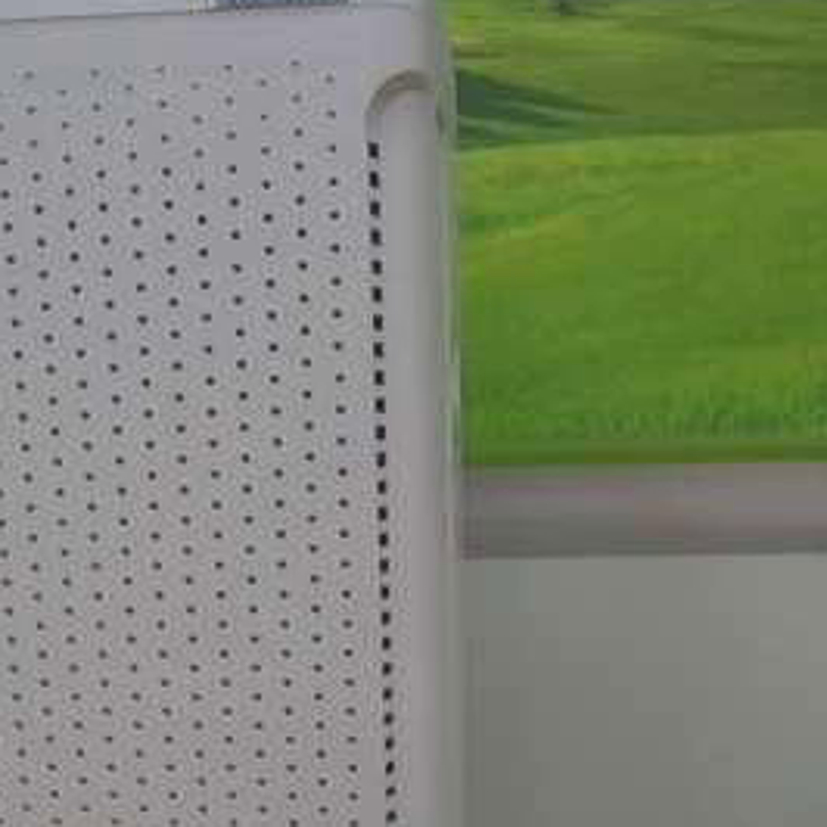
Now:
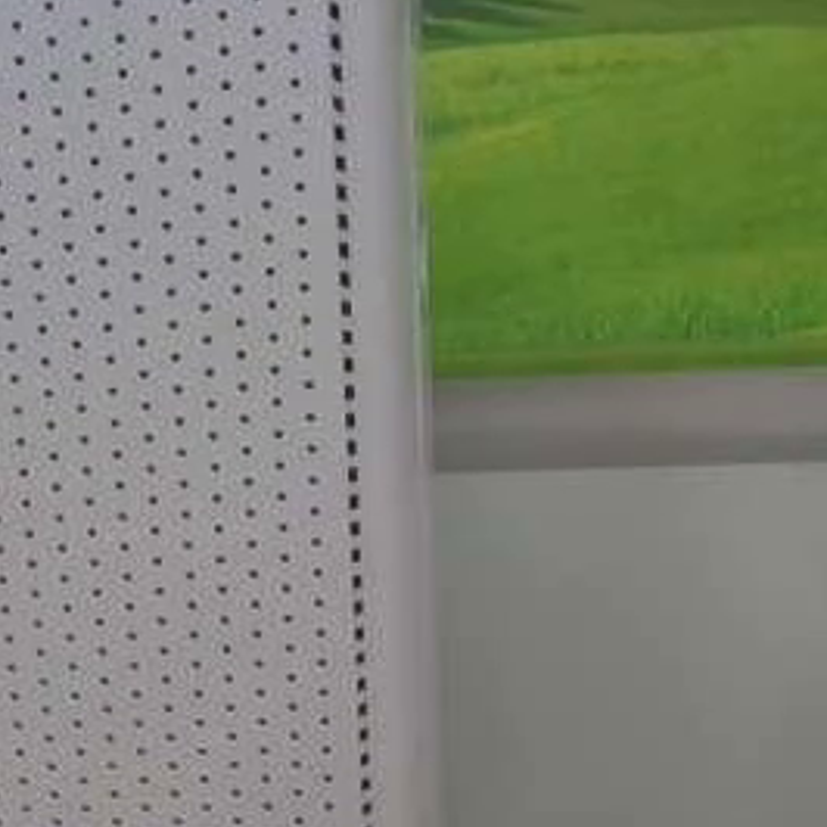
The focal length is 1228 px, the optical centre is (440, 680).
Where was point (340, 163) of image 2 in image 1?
[376, 322]
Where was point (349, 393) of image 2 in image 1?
[382, 540]
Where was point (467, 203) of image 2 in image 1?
[499, 298]
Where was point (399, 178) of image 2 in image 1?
[433, 335]
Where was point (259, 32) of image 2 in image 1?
[301, 201]
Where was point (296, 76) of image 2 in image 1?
[336, 242]
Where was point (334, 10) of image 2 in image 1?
[373, 179]
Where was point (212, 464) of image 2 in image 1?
[249, 606]
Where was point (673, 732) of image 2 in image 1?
[695, 815]
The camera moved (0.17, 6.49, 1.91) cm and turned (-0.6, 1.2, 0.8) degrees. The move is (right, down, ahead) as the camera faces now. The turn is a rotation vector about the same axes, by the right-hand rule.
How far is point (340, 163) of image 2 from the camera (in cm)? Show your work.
In image 1: (376, 322)
Lens distortion: small
Corrected for the turn = (376, 322) rotated by (0.6, -1.2, -0.8) degrees = (345, 309)
Parallax in y = 309 - 163 = 146 px
Pixels from centre = 309 - 680 = -371 px
Depth = (focal length · move down - pixels from centre · move ahead) / parallax = (1228 · 6.49 - (-371) · 1.91) / 146 = (7969.72 - (-708.61)) / 146 = 8678.33 / 146 = 59.4 cm
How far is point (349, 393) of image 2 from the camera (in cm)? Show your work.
In image 1: (382, 540)
Lens distortion: small
Corrected for the turn = (382, 540) rotated by (0.6, -1.2, -0.8) degrees = (354, 528)
Parallax in y = 528 - 393 = 135 px
Pixels from centre = 528 - 680 = -152 px
Depth = (focal length · move down - pixels from centre · move ahead) / parallax = (1228 · 6.49 - (-152) · 1.91) / 135 = (7969.72 - (-290.32)) / 135 = 8260.04 / 135 = 61.2 cm
